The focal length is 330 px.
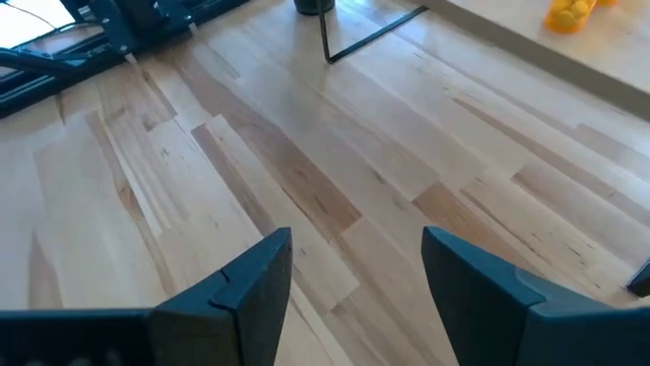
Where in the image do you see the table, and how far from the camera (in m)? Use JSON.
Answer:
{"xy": [354, 269], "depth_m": 0.290}

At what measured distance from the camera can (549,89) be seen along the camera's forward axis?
1.259ft

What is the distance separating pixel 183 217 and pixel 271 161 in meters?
0.109

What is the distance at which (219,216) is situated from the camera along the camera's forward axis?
0.336 meters

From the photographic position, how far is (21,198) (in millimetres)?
378

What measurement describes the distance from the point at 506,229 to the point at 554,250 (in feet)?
0.132

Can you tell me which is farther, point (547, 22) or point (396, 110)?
point (396, 110)

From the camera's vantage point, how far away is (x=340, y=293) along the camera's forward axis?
280mm

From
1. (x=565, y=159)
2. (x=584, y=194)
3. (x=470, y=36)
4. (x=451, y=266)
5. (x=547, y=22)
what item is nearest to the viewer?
(x=451, y=266)

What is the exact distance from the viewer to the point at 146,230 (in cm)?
33.6

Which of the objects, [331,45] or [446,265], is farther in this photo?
[331,45]

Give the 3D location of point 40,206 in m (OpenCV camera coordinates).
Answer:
(-0.330, 0.026, 0.369)

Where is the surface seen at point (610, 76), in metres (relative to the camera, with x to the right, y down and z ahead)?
(0.159, -0.061, 0.185)

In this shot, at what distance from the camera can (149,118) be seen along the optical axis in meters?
0.432

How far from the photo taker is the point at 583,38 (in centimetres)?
20.5

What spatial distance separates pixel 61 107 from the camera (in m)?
0.466

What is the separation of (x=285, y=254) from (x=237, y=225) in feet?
0.829

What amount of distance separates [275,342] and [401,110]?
345mm
